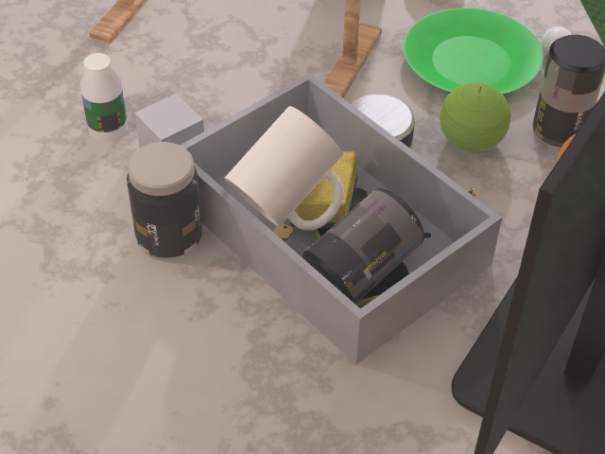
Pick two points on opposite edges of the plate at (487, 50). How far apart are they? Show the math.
Real span ~ 17.5 cm
Edge pixels: (403, 47), (541, 52)
Span in pixels = sqrt((541 - 403)**2 + (52 - 47)**2) = 138 px
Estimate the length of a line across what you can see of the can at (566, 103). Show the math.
Real span ~ 13.2 cm
Edge pixels: (557, 146), (582, 35)
Span in pixels = sqrt((582 - 557)**2 + (146 - 35)**2) = 114 px
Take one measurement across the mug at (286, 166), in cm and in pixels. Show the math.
Real span ~ 11.4 cm
Edge pixels: (257, 140), (337, 212)
Span in pixels = sqrt((337 - 257)**2 + (212 - 140)**2) = 108 px
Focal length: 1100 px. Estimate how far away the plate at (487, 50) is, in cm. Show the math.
Depth = focal length * real span / span in pixels = 1100 * 17.5 / 138 = 139.5 cm
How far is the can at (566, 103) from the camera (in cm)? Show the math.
Depth = focal length * real span / span in pixels = 1100 * 13.2 / 114 = 127.4 cm
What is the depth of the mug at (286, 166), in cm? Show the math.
Depth = focal length * real span / span in pixels = 1100 * 11.4 / 108 = 116.1 cm
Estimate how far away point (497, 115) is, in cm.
124.6
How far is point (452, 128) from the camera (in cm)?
125.7
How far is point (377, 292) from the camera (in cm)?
113.8
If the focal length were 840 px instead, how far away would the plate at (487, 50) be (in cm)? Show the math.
Depth = focal length * real span / span in pixels = 840 * 17.5 / 138 = 106.5 cm
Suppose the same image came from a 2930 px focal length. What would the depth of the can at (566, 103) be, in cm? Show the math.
Depth = focal length * real span / span in pixels = 2930 * 13.2 / 114 = 339.3 cm
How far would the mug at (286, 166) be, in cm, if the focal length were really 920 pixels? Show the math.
Depth = focal length * real span / span in pixels = 920 * 11.4 / 108 = 97.1 cm
